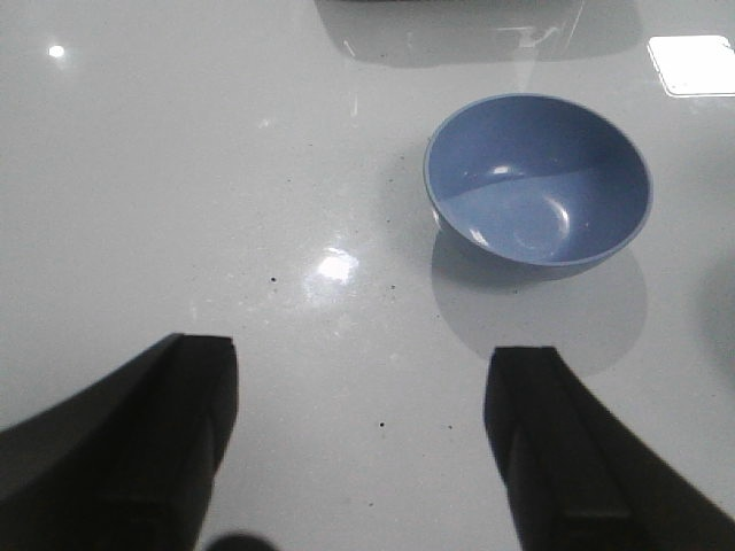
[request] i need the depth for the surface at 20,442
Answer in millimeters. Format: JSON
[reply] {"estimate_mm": 78}
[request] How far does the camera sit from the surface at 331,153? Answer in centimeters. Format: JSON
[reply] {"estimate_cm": 42.0}
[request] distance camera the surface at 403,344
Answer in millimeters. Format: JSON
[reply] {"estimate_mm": 339}
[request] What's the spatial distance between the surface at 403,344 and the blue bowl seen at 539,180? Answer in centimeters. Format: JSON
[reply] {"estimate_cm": 15.5}
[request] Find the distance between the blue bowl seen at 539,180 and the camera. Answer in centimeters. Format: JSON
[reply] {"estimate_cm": 39.6}
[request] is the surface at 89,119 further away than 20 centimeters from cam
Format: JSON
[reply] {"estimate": true}
